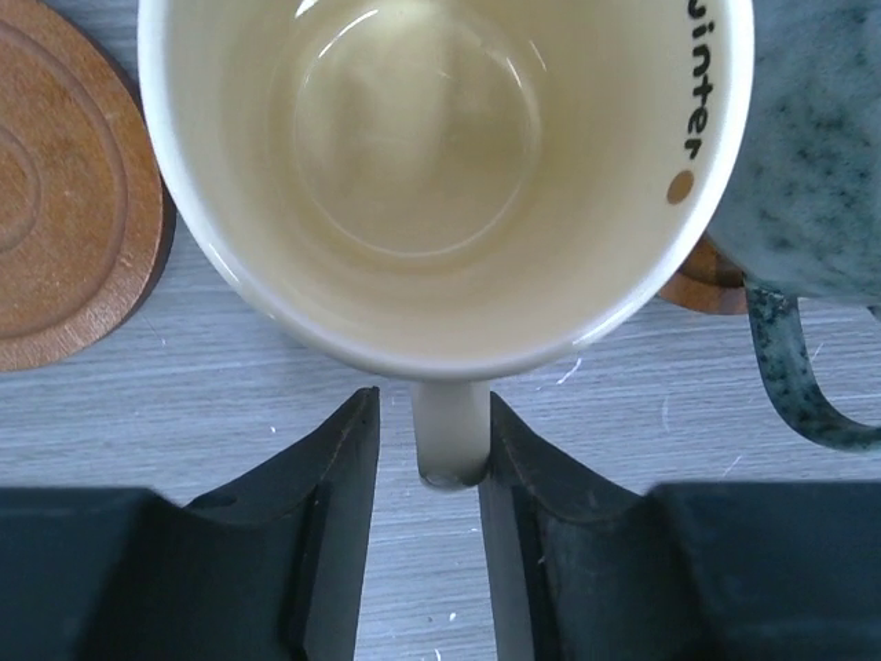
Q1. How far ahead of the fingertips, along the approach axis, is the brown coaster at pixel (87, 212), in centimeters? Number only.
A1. 4.4

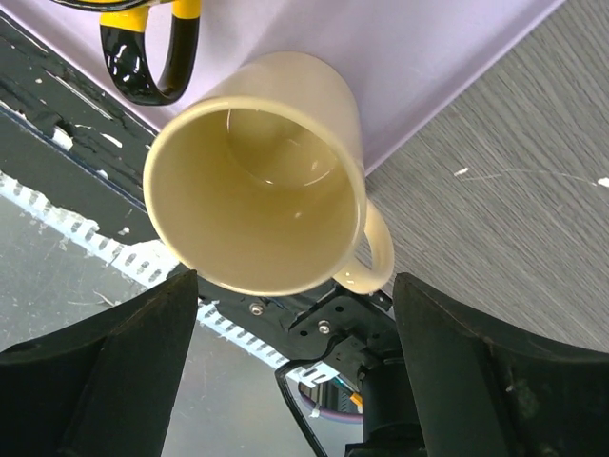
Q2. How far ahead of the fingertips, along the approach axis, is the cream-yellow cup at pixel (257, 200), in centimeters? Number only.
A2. 6.4

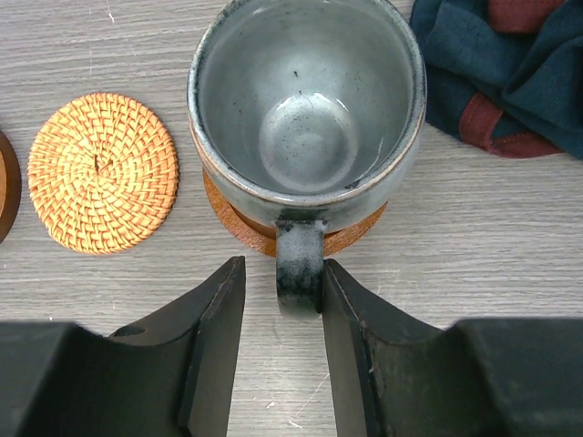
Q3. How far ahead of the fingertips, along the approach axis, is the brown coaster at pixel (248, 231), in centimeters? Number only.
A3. 4.3

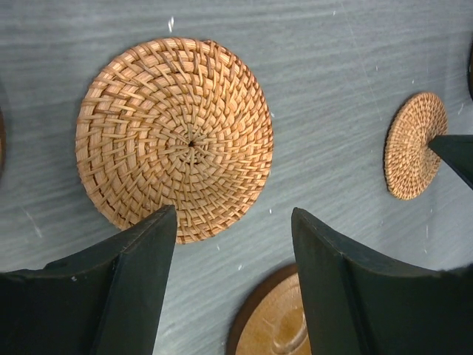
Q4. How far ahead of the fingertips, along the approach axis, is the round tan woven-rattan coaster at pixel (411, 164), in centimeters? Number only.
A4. 9.6

